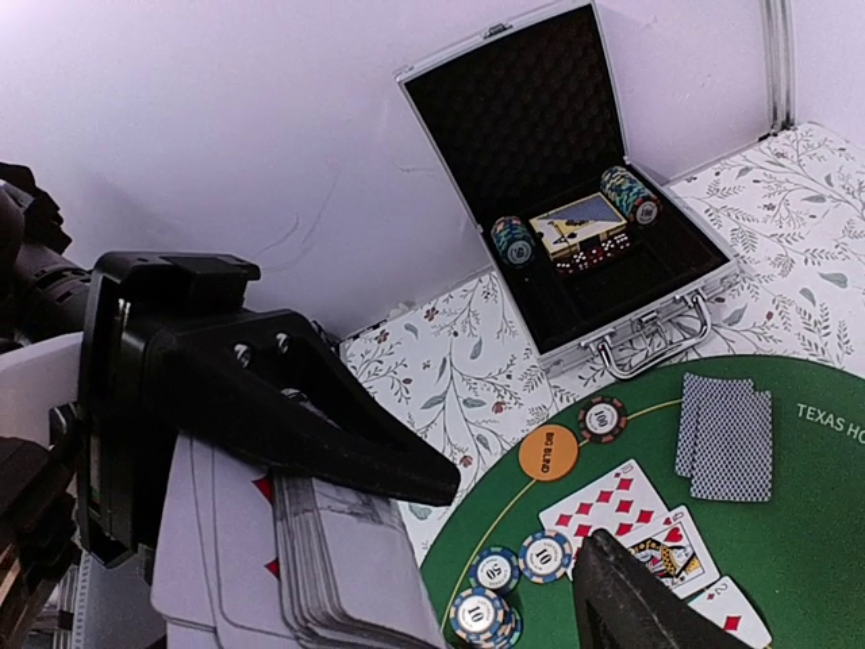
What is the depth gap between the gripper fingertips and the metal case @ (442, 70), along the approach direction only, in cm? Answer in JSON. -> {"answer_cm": 37.1}
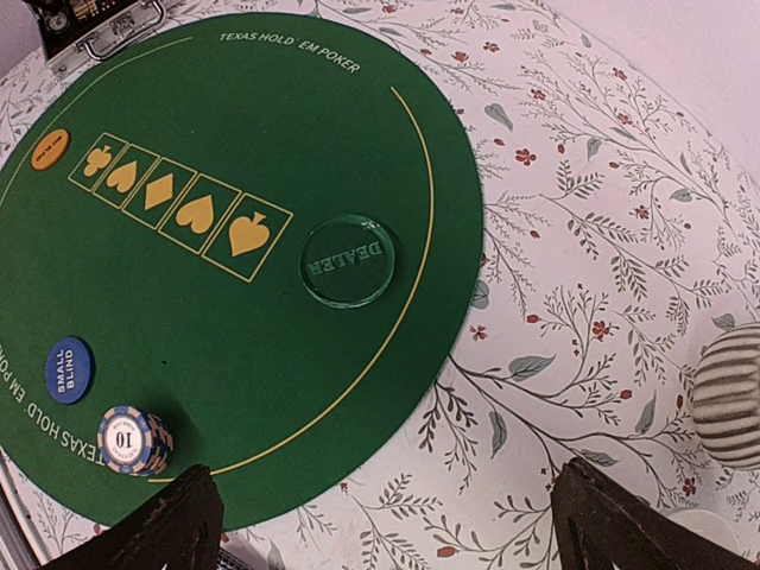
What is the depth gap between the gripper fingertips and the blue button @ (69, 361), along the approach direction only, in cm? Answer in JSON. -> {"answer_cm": 11.6}
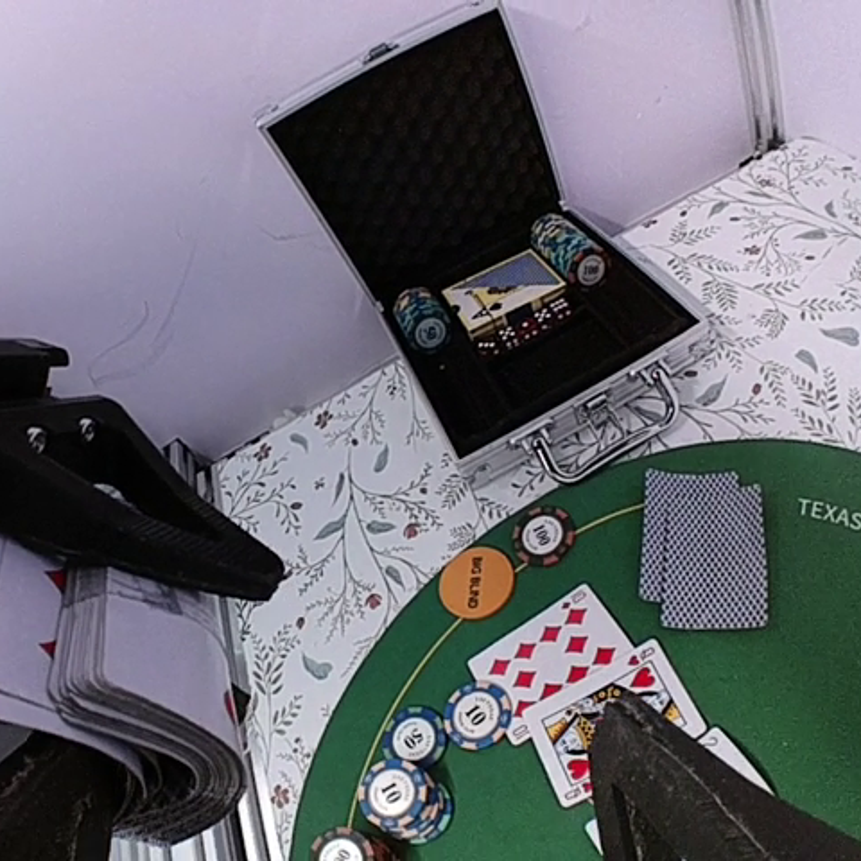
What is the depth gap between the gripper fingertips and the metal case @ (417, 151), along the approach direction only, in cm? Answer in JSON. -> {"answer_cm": 43.4}
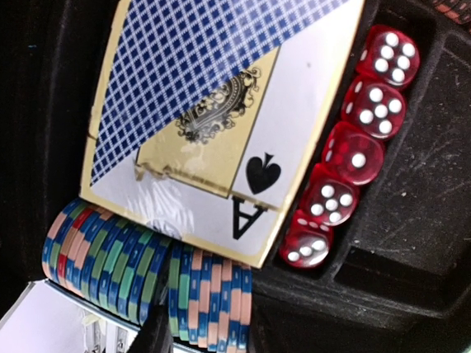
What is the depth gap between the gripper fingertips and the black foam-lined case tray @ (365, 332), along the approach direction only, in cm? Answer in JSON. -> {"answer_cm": 0.5}
